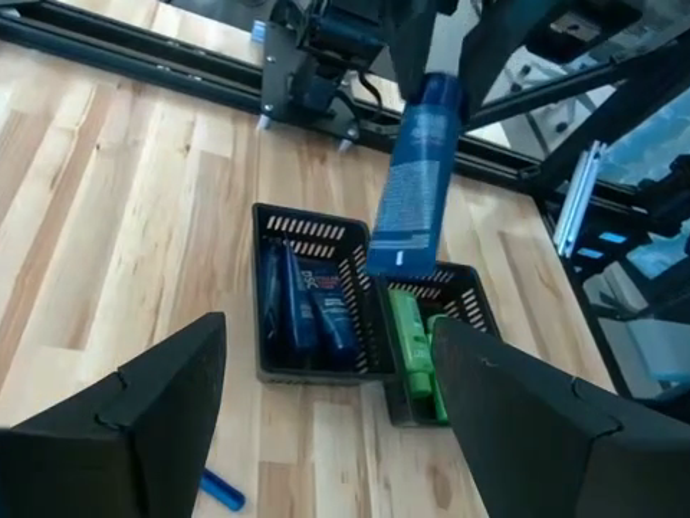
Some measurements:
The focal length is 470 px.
Question: From the wrist cam's point of view, where is the dark blue tube at 411,206 relative to the gripper's aim, horizontally and vertically, in m?
Answer: right: 0.048 m, up: 0.005 m

Question: How far should the end effector advance along its axis to be level with the dark blue tube at 411,206, in m?
Answer: 0.122 m

